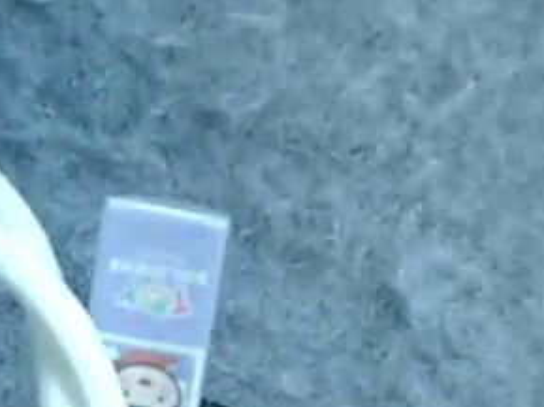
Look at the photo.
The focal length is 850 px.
How far off is point <63, 253> from whoever took this picture? Report lengths in mm. -> Estimated at 163 millimetres.
I'd like to know which is nearer the camera: point <181, 351> or point <505, 251>. -> Pretty sure it's point <181, 351>.
How far does point <456, 347> lie from the point of view of this shot? Report lengths in mm. -> 170 millimetres, roughly.
How far from the camera would you say point <226, 32> is? Report lengths in mm. -> Around 170 millimetres.
How far is point <298, 213> from me, looking through this camera? Report lengths in mm. -> It's roughly 169 millimetres from the lens.
What's the distance from my viewpoint to point <371, 34>? Report lengths in mm. -> Close to 173 millimetres.
